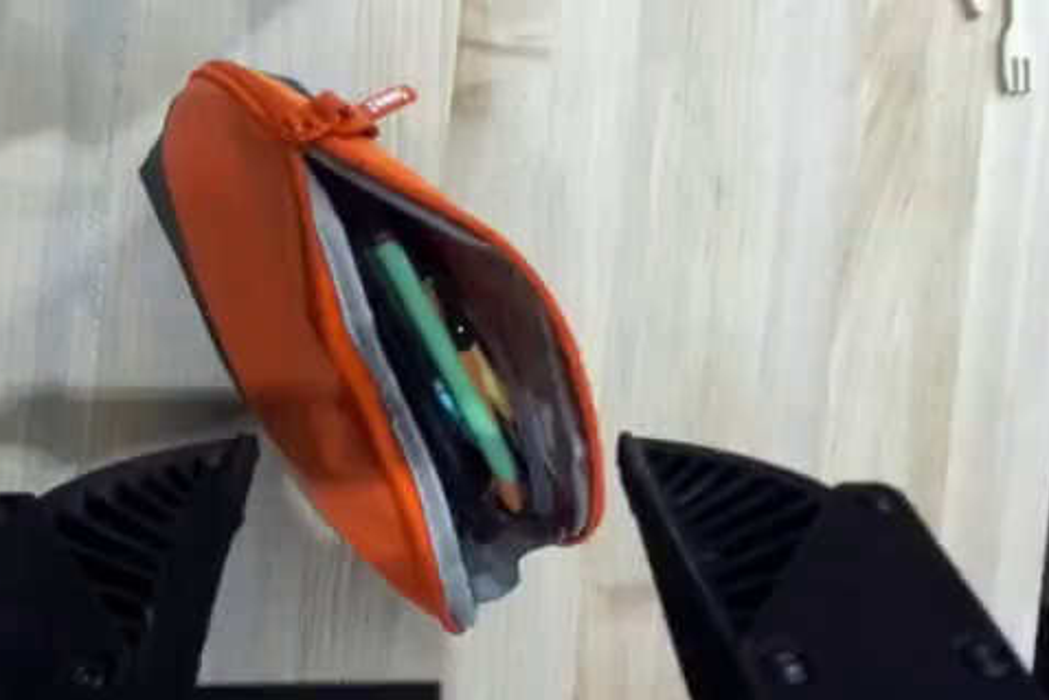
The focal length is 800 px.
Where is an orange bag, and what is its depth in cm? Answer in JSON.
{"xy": [268, 165], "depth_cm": 25.8}
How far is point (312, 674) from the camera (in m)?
0.354
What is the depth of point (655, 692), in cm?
40.9
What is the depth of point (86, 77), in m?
0.316
